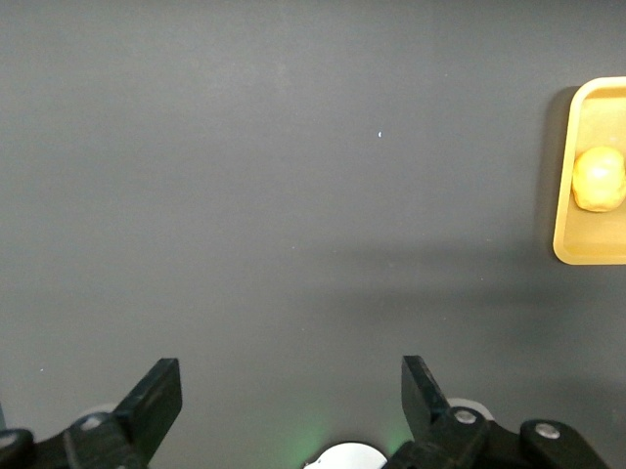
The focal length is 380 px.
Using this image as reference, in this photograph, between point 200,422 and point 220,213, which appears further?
point 200,422

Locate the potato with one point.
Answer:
(599, 178)

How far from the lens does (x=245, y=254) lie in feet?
2.05

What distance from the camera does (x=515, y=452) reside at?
0.10 m

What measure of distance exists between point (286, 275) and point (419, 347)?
26.1 cm

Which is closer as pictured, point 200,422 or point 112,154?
point 112,154

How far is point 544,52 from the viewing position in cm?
52.6

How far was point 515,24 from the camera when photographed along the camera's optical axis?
0.52 m

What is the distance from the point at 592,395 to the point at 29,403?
3.403 ft

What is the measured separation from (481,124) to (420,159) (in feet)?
0.33

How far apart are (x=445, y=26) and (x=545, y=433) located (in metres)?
0.56

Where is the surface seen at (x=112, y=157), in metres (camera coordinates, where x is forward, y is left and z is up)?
(0.597, 0.322, 0.128)

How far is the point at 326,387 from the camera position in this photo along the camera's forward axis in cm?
68.1

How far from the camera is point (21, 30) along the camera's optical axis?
1.824 feet

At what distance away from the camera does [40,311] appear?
0.67 metres

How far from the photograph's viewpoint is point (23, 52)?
563 millimetres

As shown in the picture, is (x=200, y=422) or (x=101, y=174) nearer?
(x=101, y=174)

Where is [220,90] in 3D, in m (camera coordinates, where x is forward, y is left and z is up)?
(0.562, 0.142, 0.221)
